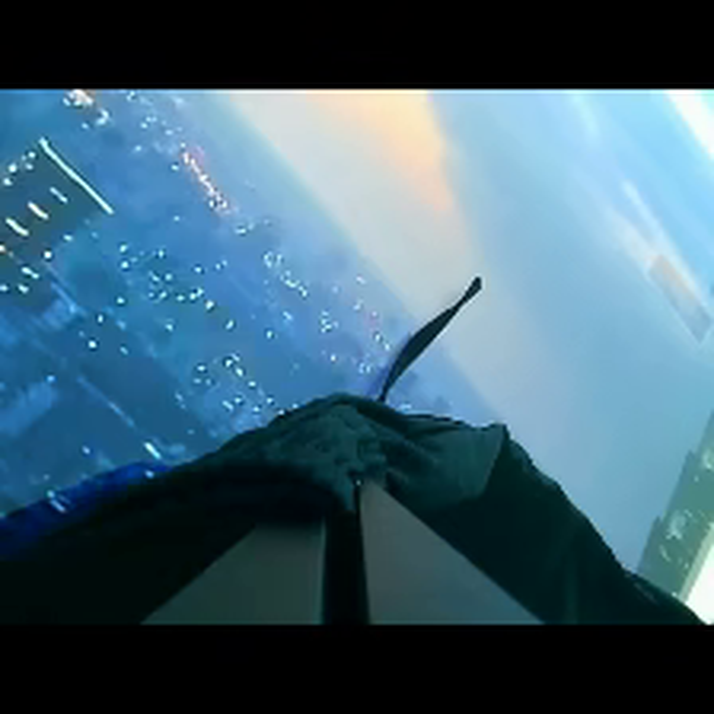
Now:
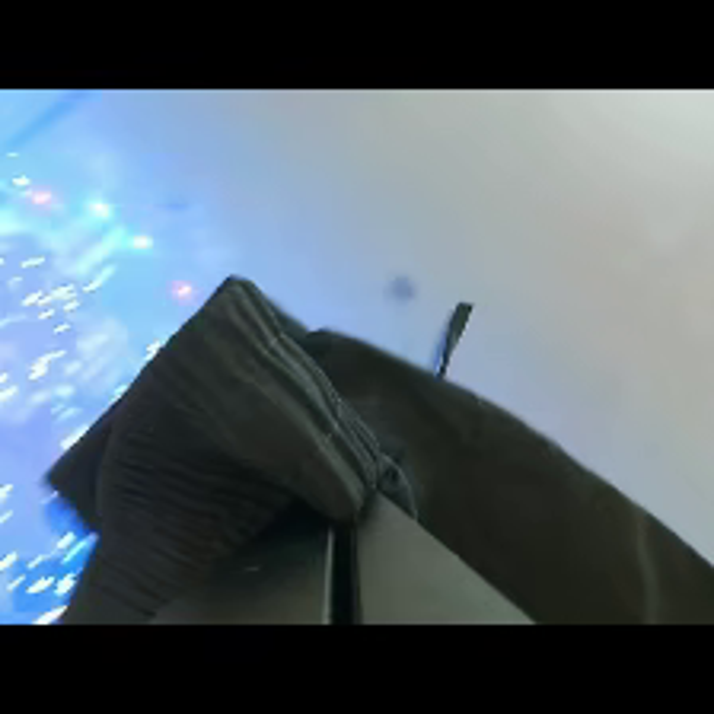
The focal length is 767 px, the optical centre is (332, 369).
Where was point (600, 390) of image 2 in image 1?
[607, 327]
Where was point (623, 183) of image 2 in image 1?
[639, 123]
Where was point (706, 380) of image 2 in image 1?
[704, 331]
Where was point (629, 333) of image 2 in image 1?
[637, 273]
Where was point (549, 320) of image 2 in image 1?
[563, 249]
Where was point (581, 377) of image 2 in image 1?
[590, 312]
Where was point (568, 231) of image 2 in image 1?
[586, 162]
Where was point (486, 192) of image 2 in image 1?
[509, 109]
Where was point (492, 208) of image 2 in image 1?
[514, 126]
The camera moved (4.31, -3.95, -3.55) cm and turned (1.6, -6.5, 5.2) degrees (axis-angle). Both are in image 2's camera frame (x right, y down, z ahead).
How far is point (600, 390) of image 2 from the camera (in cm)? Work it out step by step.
Match in image 1: (607, 327)
Lens distortion: small
With the camera's turn undone = (607, 327) rotated by (-1.6, 6.5, -5.2) degrees = (705, 317)
Disparity in x = 705 - 600 = 105 px
Pixels from centre = 705 - 332 = 373 px
Depth = (focal length * move right - pixels from centre * move ahead) / disparity = (767 * 4.31 - 373 * (-3.55)) / 105 = (3305.77 - (-1324.15)) / 105 = 4629.92 / 105 = 44.1 cm
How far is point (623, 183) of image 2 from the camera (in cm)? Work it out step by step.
Match in image 1: (639, 123)
Lens distortion: small
With the camera's turn undone = (639, 123) rotated by (-1.6, 6.5, -5.2) degrees = (717, 102)
Disparity in x = 717 - 623 = 94 px
Pixels from centre = 717 - 332 = 385 px
Depth = (focal length * move right - pixels from centre * move ahead) / disparity = (767 * 4.31 - 385 * (-3.55)) / 94 = (3305.77 - (-1366.75)) / 94 = 4672.52 / 94 = 49.7 cm
